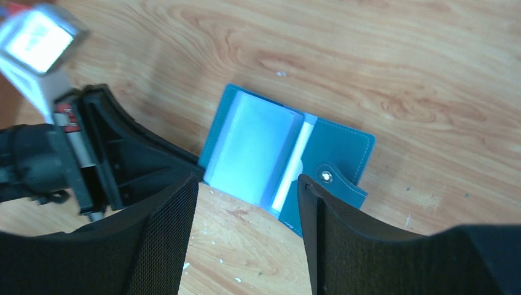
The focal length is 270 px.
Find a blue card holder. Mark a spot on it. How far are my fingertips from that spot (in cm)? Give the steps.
Where the fingertips would meet: at (247, 181), depth: about 14.9 cm
Blue card holder: at (272, 142), depth: about 24.3 cm
Forward = object depth - fingertip depth = 24.3 - 14.9 = 9.4 cm
Right of the fingertips: about 1.9 cm
Down from the fingertips: about -2.2 cm
Straight-line distance = sqrt(forward^2 + right^2 + down^2) = sqrt(9.4^2 + 1.9^2 + (-2.2)^2) = 9.8 cm
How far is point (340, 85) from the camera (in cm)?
25.1
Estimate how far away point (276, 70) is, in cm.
26.5
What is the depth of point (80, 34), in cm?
17.7
